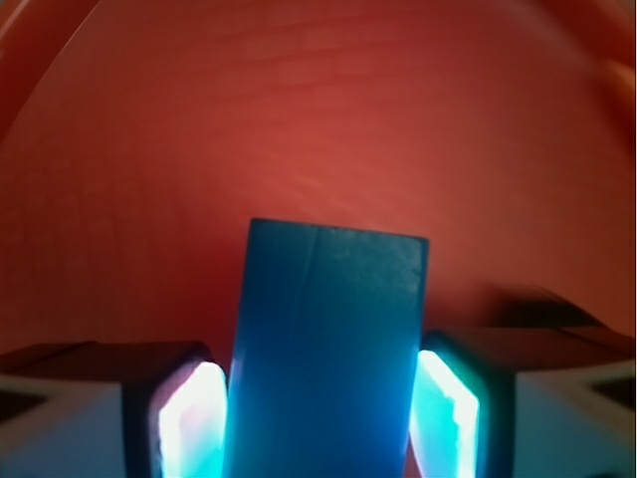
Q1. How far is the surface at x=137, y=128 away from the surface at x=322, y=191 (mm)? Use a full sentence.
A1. The real-world distance between the surface at x=137, y=128 and the surface at x=322, y=191 is approximately 70 mm.

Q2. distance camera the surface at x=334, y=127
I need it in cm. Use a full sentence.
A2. From the viewpoint of this photo, the surface at x=334, y=127 is 11.1 cm away.

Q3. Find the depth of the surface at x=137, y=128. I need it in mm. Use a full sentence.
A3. Relative to the camera, the surface at x=137, y=128 sits at a depth of 114 mm.

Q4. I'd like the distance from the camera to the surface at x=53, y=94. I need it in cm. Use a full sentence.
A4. The surface at x=53, y=94 is at a depth of 11.4 cm.

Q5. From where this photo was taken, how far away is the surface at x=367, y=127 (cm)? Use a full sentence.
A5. The range from the camera to the surface at x=367, y=127 is 11.0 cm.

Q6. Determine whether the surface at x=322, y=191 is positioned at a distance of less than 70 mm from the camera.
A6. nope

